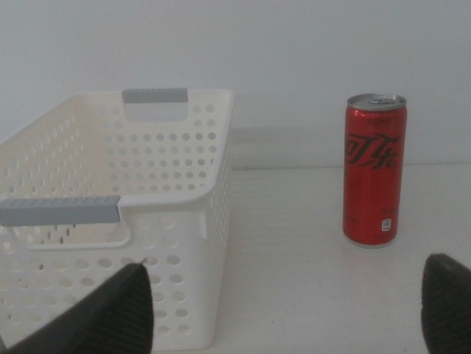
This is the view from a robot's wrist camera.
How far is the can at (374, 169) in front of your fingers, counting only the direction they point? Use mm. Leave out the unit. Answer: 278
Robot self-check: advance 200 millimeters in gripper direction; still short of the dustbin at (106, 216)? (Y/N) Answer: N
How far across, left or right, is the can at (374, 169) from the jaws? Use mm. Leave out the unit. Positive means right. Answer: +88
